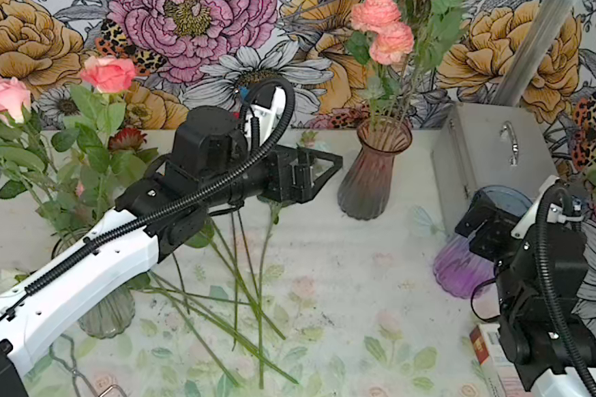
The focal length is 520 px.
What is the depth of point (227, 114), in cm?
58.2
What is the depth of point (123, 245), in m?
0.518
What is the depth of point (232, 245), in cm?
103.4
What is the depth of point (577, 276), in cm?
54.7
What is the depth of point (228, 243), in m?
1.036
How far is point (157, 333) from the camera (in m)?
0.919
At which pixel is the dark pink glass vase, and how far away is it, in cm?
(361, 192), 102.6 cm
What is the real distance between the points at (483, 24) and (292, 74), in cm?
39.7
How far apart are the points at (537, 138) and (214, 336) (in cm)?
74.3
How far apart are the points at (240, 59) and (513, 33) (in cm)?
56.9
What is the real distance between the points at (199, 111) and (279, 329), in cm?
50.0
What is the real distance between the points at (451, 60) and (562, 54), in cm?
20.3
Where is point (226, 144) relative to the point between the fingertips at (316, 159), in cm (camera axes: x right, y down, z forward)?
-12.6, -1.1, -14.5
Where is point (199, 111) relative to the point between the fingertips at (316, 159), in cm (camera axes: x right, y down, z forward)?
-15.6, -4.8, -13.5
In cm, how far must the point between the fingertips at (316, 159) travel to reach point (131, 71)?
28.9
